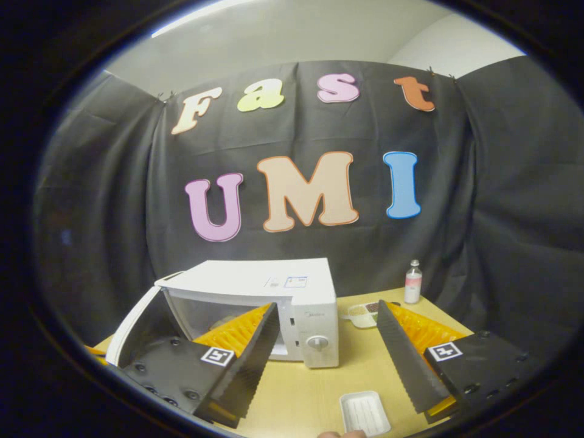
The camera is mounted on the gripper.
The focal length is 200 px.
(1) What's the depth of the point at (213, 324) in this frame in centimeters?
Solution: 48.5
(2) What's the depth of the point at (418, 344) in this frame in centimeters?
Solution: 6.8
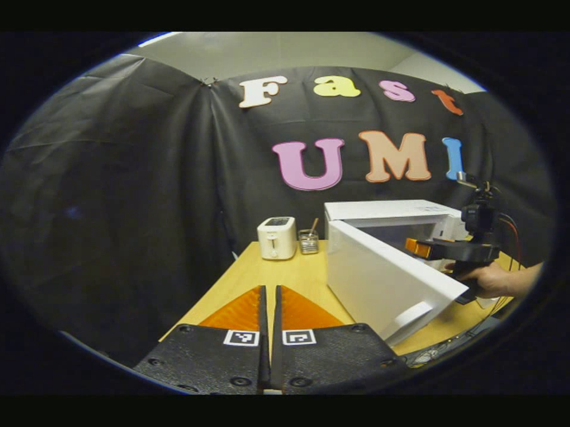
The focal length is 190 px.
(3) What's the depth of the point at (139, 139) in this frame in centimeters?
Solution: 44.5
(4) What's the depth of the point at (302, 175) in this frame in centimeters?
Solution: 81.0
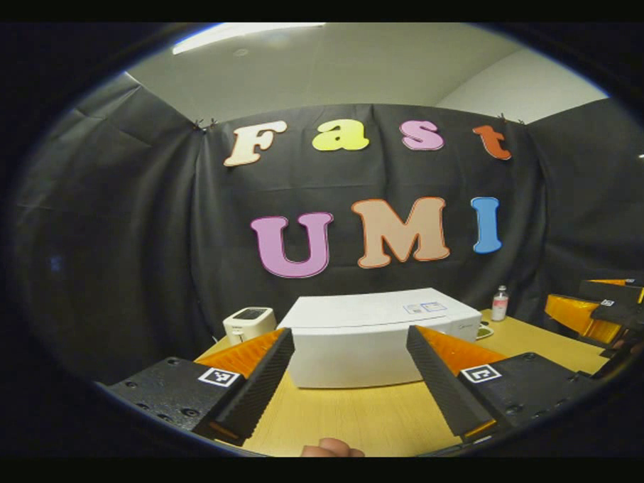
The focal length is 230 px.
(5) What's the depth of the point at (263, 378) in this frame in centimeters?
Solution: 8.2
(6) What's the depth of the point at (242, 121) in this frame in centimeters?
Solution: 82.4
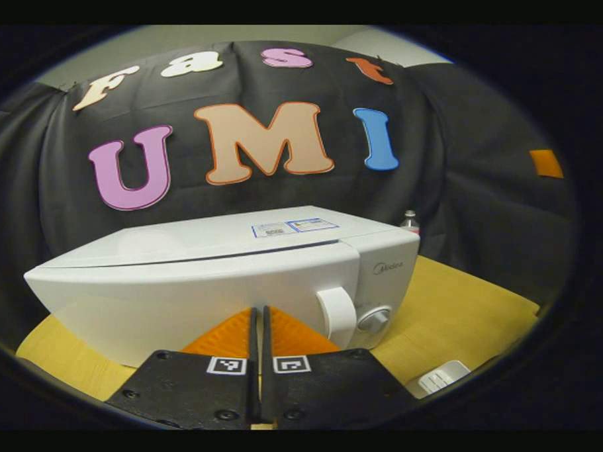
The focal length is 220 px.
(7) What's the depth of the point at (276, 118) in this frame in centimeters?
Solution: 52.6
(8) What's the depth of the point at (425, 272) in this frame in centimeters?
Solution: 51.2
